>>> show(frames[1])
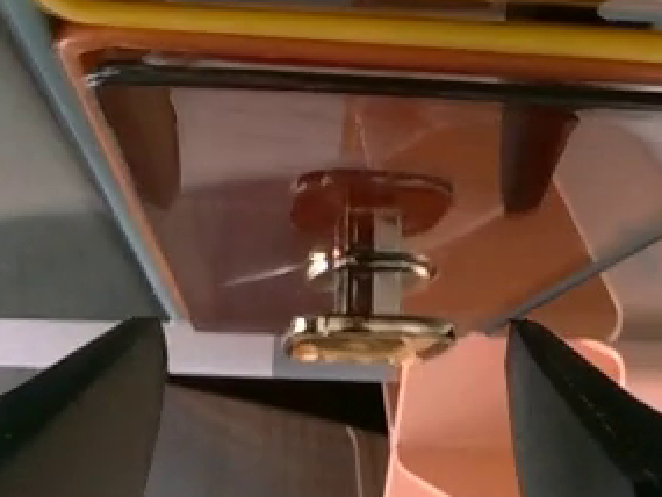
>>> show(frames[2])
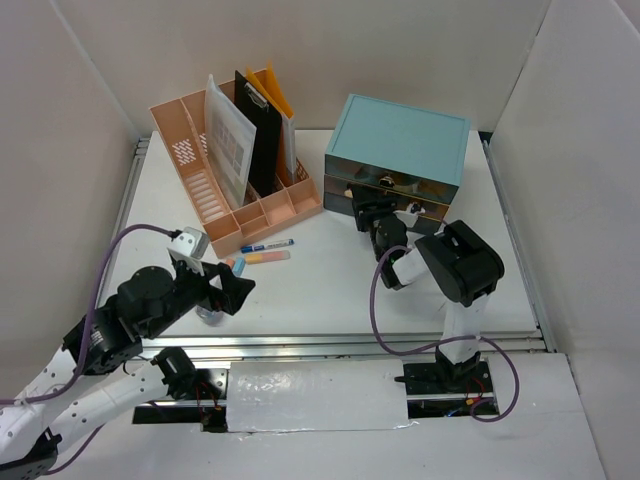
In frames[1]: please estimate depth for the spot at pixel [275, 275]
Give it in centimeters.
16.2

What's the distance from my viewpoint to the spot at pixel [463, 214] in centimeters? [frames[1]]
12.2

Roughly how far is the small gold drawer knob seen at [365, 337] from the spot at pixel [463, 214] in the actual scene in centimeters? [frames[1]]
3.5

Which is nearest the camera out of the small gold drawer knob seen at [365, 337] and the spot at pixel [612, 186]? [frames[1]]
spot at pixel [612, 186]

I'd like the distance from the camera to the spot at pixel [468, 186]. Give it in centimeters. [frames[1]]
11.1

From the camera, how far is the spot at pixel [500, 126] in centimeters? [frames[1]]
9.1

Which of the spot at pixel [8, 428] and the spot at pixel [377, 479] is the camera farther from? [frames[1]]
spot at pixel [377, 479]

